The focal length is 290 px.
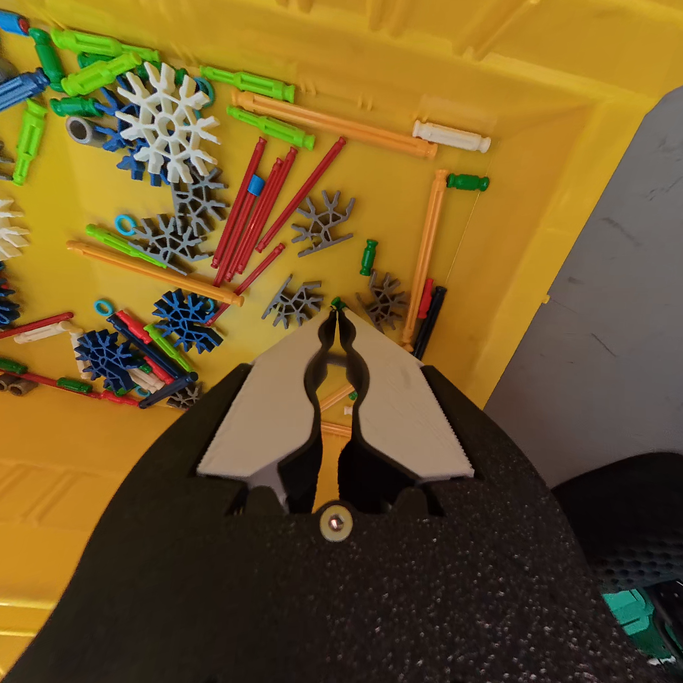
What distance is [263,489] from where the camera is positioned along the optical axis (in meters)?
0.06

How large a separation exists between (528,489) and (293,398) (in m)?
0.06

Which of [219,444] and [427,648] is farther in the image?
[219,444]

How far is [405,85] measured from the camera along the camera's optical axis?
0.320ft

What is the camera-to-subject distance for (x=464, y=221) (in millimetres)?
140

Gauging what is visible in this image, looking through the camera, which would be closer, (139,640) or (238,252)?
(139,640)

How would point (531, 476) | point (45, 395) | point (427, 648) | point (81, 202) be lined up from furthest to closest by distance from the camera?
point (45, 395), point (81, 202), point (531, 476), point (427, 648)

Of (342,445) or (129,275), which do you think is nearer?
(129,275)

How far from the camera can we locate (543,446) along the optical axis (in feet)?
0.71

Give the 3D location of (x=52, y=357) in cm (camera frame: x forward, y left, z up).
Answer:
(17.5, 17.6, -1.0)

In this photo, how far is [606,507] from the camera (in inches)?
9.03

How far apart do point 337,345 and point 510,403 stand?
0.13 metres

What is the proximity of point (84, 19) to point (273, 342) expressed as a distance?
5.52 inches

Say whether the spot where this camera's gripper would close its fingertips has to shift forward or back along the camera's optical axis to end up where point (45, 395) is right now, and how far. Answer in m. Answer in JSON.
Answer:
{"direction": "forward", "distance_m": 0.030}

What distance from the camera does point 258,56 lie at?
0.324 feet

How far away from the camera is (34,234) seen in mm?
141

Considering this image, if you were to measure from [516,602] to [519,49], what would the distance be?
0.384 ft

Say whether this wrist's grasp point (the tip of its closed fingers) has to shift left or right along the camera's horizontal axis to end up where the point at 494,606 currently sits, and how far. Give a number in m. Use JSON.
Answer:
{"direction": "right", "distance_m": 0.023}

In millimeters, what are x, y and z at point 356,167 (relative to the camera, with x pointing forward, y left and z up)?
(129, -7, 78)

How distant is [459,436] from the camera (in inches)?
2.87

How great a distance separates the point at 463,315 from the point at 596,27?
93 mm

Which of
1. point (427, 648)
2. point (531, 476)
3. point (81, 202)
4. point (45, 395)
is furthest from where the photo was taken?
point (45, 395)

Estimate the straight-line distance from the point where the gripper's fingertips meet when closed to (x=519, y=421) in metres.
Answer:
0.15

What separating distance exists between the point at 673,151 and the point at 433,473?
18.5 centimetres

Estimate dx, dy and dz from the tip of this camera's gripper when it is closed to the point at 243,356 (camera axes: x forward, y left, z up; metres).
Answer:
(0.022, 0.060, -0.024)

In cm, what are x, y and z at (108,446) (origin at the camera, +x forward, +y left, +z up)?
(16.4, 13.3, -6.0)

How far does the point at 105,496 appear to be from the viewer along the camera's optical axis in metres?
0.14
